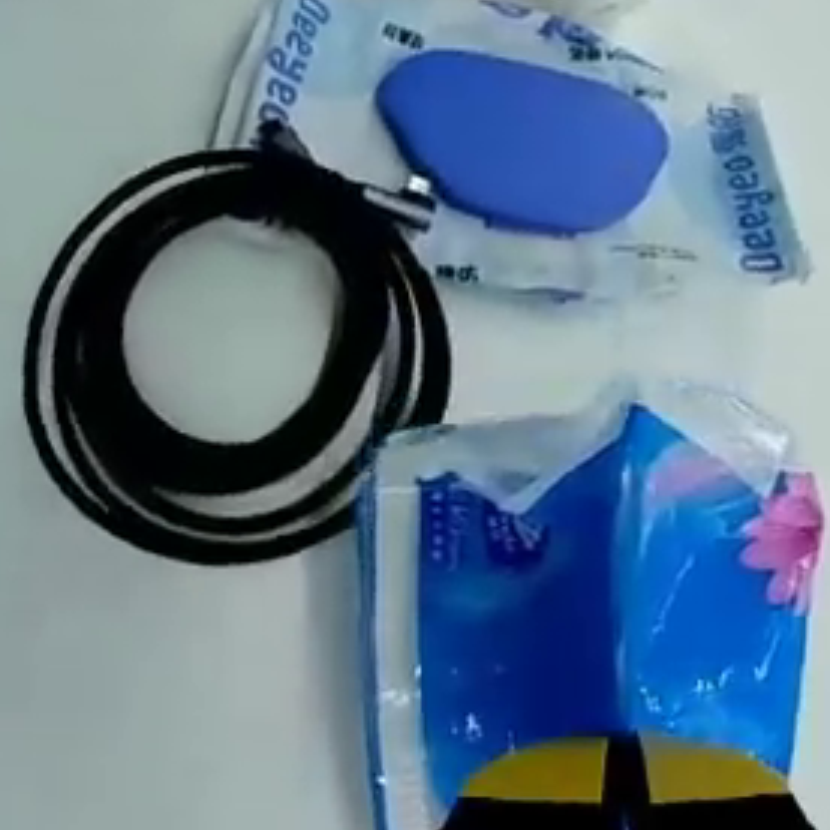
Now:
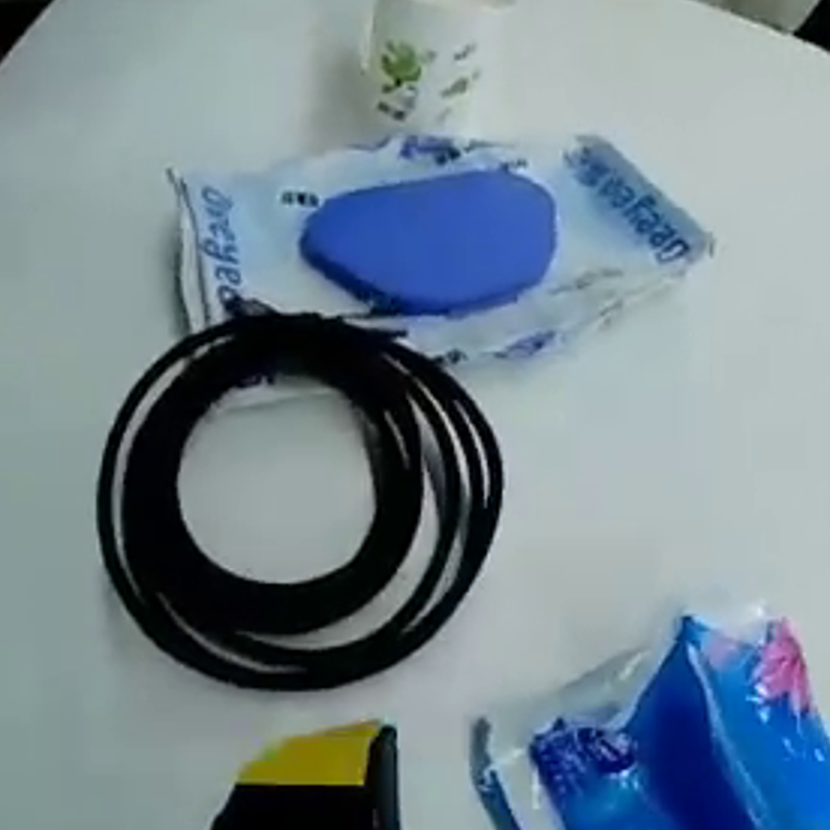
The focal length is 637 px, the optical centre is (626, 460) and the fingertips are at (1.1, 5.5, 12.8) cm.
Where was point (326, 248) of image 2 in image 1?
[400, 100]
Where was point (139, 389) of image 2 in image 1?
[135, 183]
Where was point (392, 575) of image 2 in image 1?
[295, 470]
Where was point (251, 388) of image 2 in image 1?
[247, 222]
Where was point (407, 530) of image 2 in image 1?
[328, 430]
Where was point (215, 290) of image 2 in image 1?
[259, 104]
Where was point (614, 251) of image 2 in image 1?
[704, 233]
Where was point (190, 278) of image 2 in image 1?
[241, 82]
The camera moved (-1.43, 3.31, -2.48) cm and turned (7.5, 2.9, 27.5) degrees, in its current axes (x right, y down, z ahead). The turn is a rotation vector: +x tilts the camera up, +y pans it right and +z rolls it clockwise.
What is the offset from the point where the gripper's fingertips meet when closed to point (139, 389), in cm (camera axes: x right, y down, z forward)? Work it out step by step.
Same point in image 1: (135, 183)
Lens distortion: too large to triangulate
Depth by eye ≈ 13.8 cm
Right of the camera ≈ -13.5 cm
Down from the camera ≈ -2.0 cm
From the fingertips = (right, down, depth) − fingertips = (-13.5, -2.0, 13.8) − (1.1, 5.5, 12.8) = (-14.6, -7.5, 1.0) cm
If I closed now, would that point be between the fingertips? no
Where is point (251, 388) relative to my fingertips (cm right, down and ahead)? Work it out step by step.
Same point in image 1: (247, 222)
Lens distortion: significant, but it mostly cancels in the depth
Without the rotation = (247, 222) rotated by (-7.5, -2.9, -27.5) degrees = (162, 512)
Parallax in y = 512 − 388 = 124 px
Pixels from centre = 512 − 460 = 52 px
Depth = (focal length × move down − pixels from centre × move ahead) ÷ parallax = (637 × 3.31 − 52 × (-2.48)) ÷ 124 = (2108.47 − (-128.96)) ÷ 124 = 2237.43 ÷ 124 = 18.0 cm
Right of the camera ≈ -12.1 cm
Down from the camera ≈ -2.4 cm
From the fingertips = (right, down, depth) − fingertips = (-12.1, -2.4, 18.0) − (1.1, 5.5, 12.8) = (-13.2, -7.9, 5.2) cm
If I closed now, would that point be between the fingertips? no
